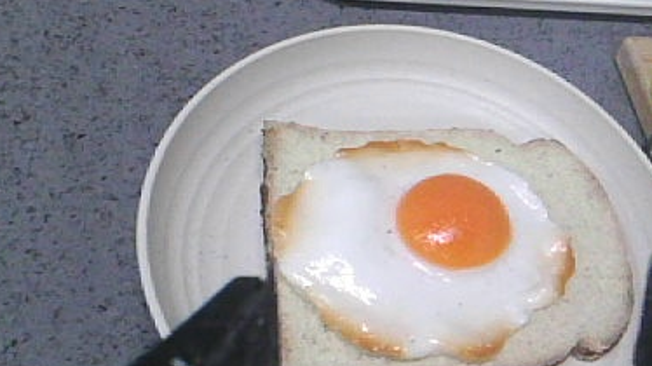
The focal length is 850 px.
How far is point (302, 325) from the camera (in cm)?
27.7
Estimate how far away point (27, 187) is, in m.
0.304
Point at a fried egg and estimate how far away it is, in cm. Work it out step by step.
Location: (424, 251)
Opposite edges: (337, 155), (506, 338)
Span in the image = √((506 − 337)² + (338 − 155)²) = 249 px
Real span ≈ 8.9 cm
Depth = focal length × real span ÷ span in the image = 850 × 8.9 ÷ 249 = 30.4 cm
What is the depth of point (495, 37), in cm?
41.7
